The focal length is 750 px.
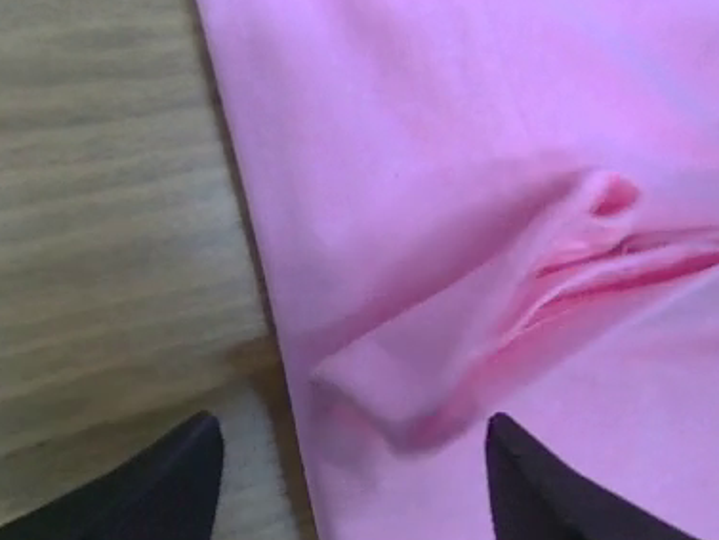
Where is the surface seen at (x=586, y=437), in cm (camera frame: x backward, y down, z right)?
(-21.7, 5.0, 6.7)

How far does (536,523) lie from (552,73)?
0.501 feet

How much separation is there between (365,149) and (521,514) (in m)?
0.11

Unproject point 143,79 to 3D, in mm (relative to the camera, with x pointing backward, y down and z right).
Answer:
(-172, -42, -48)

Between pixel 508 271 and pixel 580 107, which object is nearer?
pixel 508 271

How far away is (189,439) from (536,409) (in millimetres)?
116

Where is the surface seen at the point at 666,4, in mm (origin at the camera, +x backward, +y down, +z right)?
(-231, -81, 94)

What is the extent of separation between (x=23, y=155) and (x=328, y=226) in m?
0.07

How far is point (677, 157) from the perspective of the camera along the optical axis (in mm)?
233

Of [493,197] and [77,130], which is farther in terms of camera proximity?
[493,197]

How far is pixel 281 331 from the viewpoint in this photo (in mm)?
188

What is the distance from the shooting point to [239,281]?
0.18m

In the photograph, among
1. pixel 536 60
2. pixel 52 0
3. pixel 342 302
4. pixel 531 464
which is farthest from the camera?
pixel 536 60

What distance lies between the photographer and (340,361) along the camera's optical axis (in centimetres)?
18.5

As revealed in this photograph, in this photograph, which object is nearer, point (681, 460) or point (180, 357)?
point (180, 357)

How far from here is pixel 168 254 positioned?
176 millimetres

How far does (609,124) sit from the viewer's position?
0.23 meters

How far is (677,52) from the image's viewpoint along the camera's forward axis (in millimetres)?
235

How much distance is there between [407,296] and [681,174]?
98 millimetres

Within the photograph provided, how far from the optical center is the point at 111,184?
170 millimetres

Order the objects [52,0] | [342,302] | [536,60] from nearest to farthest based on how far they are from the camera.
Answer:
[52,0] → [342,302] → [536,60]

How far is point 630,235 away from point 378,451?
0.310 feet

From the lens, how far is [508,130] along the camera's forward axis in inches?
8.31
